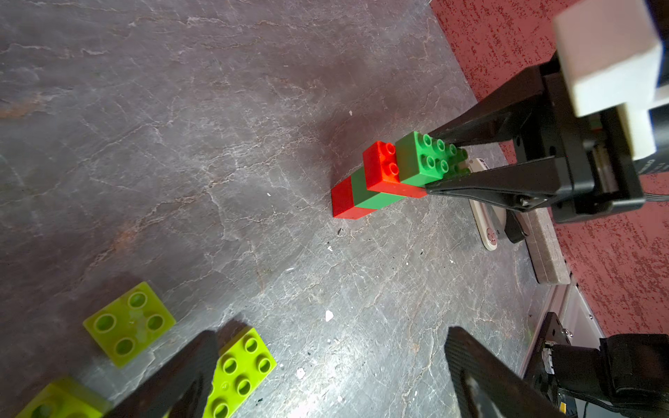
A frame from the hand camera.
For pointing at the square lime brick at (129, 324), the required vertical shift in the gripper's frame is down.
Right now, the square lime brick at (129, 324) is 12 cm from the gripper tips.
